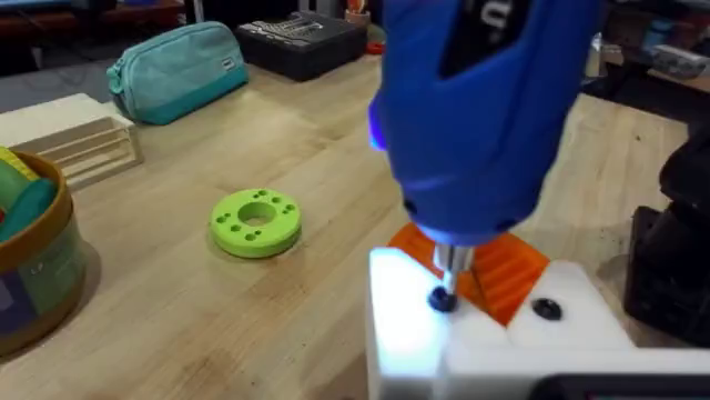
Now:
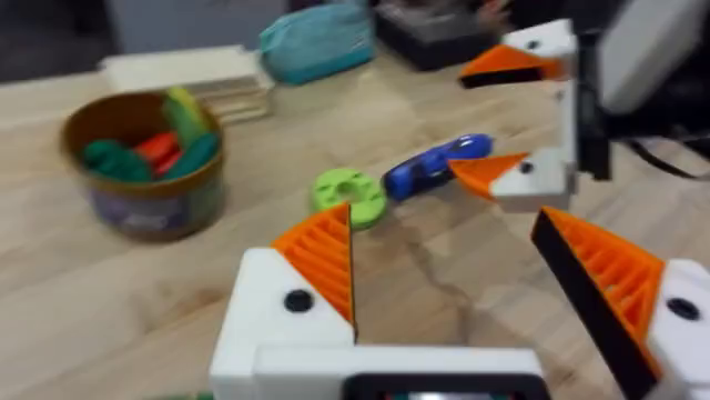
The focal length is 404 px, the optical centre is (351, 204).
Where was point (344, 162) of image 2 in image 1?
[241, 187]
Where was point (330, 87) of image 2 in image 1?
[206, 116]
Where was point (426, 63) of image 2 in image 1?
[305, 71]
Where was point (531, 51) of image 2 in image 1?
out of view
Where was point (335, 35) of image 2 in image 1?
[196, 60]
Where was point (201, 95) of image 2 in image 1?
[41, 152]
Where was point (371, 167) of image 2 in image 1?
[273, 182]
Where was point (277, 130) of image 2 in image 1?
[153, 174]
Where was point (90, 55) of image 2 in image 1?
out of view
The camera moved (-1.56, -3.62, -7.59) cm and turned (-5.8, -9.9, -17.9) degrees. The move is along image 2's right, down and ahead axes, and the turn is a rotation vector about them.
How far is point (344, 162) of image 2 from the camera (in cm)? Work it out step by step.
Match in image 1: (241, 187)
Lens distortion: small
Corrected for the turn = (241, 187) rotated by (5.8, 9.9, 17.9) degrees = (328, 125)
Parallax in y = 125 - 162 = -37 px
Pixels from centre = 125 - 204 = -79 px
Depth = (focal length * move down - pixels from centre * move ahead) / parallax = (404 * (-3.62) - (-79) * (-7.59)) / (-37) = (-1462.48 - 599.61) / (-37) = -2062.09 / (-37) = 55.7 cm
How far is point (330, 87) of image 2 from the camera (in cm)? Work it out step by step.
Match in image 1: (206, 116)
Lens distortion: small
Corrected for the turn = (206, 116) rotated by (5.8, 9.9, 17.9) degrees = (316, 47)
Parallax in y = 47 - 87 = -40 px
Pixels from centre = 47 - 204 = -157 px
Depth = (focal length * move down - pixels from centre * move ahead) / parallax = (404 * (-3.62) - (-157) * (-7.59)) / (-40) = (-1462.48 - 1191.63) / (-40) = -2654.11 / (-40) = 66.4 cm
